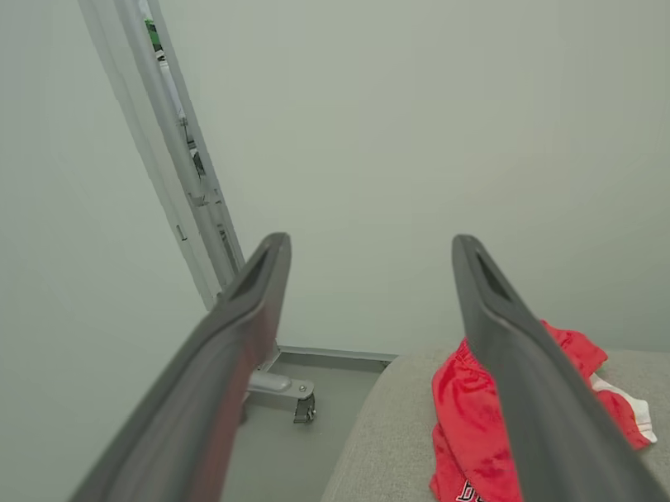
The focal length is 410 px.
I want to know how far the spot at pixel (472, 387) is from the camera. In centimetres, please.
39.3
I want to know how far the spot at pixel (26, 181) is from the camera. In centimetres, please.
58.1
I want to know how far the spot at pixel (192, 378) is from the camera. In centimetres, please.
6.8
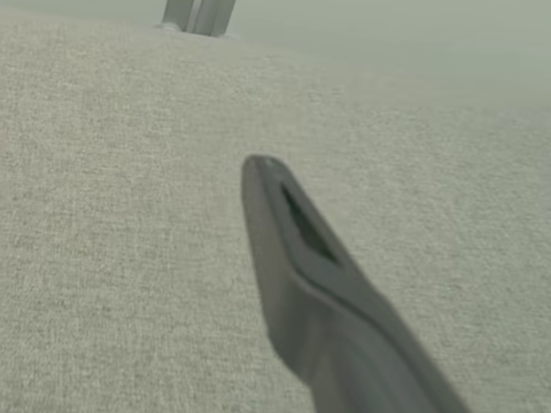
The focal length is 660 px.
I want to know how far the spot at pixel (146, 144) is from the camera. In centimetres, please.
31.1
I want to know how far the spot at pixel (39, 46) is from the camera. In centimetres, please.
36.2
I want to know how far the spot at pixel (550, 370) is from the camera. In centimetres, please.
28.7
